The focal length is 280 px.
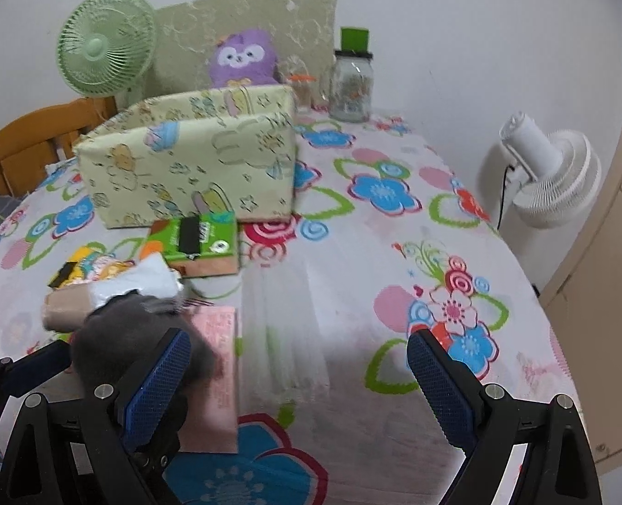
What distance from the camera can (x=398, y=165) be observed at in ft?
1.16

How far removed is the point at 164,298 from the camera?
152mm

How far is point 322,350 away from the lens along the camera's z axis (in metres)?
0.16

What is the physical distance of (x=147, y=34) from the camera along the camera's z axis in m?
0.31

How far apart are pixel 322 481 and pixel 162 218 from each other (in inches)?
9.30

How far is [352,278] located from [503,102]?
718 millimetres

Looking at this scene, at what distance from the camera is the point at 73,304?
0.392 feet

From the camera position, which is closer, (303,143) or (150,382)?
(150,382)

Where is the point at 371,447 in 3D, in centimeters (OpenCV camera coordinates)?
(3.2, 9.8, 11.6)

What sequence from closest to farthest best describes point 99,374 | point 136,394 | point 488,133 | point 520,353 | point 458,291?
point 136,394
point 99,374
point 520,353
point 458,291
point 488,133

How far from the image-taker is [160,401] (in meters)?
0.08

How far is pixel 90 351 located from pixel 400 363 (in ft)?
0.56

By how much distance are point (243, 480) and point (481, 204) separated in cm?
90.5

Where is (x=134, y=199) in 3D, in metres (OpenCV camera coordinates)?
(-0.155, -0.047, 0.212)

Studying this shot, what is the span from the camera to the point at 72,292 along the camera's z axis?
0.12 m

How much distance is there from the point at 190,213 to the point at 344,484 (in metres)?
0.23

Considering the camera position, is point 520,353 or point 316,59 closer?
point 520,353

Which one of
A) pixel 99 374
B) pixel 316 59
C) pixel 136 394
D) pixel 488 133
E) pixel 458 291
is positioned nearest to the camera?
pixel 136 394

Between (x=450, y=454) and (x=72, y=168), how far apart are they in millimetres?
637

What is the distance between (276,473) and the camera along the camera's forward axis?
0.10 m

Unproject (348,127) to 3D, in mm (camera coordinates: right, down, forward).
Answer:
(68, -221, 466)

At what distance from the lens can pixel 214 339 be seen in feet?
0.51

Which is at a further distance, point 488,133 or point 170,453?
point 488,133
